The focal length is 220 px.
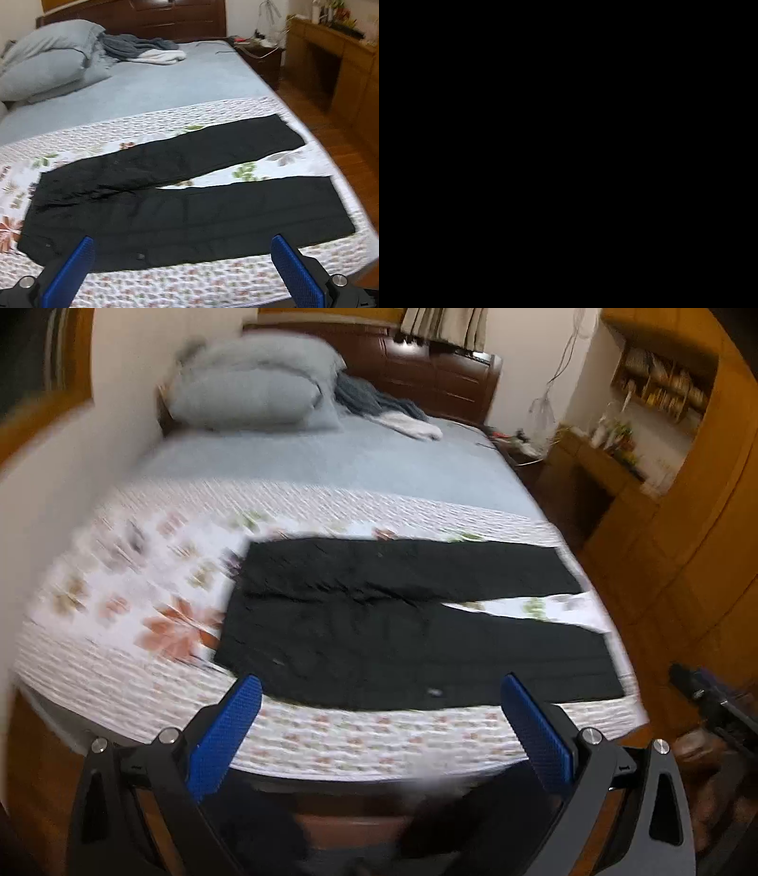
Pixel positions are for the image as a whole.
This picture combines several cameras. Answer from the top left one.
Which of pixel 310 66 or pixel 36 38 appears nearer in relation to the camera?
pixel 36 38

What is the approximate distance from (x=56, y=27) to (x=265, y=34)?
1931mm

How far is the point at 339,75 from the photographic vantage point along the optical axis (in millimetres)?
1409

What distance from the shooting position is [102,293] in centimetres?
38.4

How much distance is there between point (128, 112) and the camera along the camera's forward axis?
3.167 ft

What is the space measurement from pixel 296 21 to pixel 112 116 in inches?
80.01

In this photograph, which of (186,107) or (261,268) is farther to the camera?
(186,107)

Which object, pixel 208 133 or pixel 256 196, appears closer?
pixel 256 196

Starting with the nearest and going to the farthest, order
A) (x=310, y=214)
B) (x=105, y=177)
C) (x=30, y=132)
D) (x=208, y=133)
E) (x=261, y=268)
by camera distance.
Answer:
(x=261, y=268) < (x=310, y=214) < (x=105, y=177) < (x=208, y=133) < (x=30, y=132)

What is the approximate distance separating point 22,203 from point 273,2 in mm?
2575

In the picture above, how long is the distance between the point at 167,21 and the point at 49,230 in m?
1.884

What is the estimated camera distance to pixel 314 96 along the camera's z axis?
198.2 cm

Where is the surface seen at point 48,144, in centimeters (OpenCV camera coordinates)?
(-63.0, -5.6, 84.5)

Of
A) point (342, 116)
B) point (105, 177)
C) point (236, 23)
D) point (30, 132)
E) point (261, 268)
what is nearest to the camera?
point (261, 268)

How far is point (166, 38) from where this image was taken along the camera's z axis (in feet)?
5.912

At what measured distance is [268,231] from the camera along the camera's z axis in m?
0.449

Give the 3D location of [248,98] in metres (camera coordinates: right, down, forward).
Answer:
(0.269, -0.255, 0.960)

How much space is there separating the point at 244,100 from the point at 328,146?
953mm

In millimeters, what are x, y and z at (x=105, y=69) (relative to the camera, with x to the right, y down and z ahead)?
(-542, -566, 1298)

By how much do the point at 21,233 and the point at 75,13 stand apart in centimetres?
196.4

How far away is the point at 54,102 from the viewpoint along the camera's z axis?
3.802 ft

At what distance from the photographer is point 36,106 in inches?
45.74

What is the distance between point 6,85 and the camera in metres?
1.011
